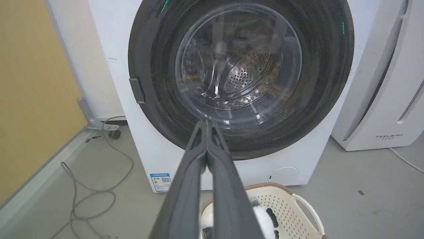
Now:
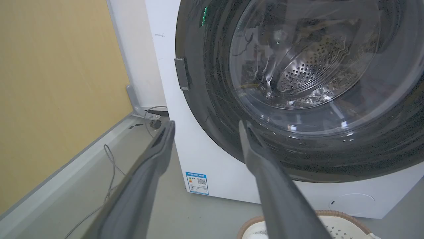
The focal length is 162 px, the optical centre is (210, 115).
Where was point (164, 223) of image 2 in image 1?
[135, 224]
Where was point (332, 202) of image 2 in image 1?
[270, 177]
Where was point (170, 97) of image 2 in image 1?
[128, 110]
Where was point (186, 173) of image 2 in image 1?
[151, 175]
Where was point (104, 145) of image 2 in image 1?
[61, 162]
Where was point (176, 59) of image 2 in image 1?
[130, 79]
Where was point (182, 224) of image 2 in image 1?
[152, 221]
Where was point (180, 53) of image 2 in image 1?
[134, 74]
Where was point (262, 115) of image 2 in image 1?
[207, 117]
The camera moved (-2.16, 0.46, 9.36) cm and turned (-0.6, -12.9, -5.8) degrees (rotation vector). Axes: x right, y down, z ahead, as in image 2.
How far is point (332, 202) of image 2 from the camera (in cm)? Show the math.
In image 1: (270, 177)
Lens distortion: too large to triangulate
Estimated depth ≈ 44.4 cm
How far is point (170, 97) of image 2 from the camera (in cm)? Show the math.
In image 1: (128, 110)
Lens distortion: small
Corrected for the turn = (128, 110) rotated by (0.6, 12.9, 5.8) degrees = (171, 103)
Disparity in y = 103 - 97 = 6 px, too small to triangulate
Estimated depth ≈ 37.9 cm
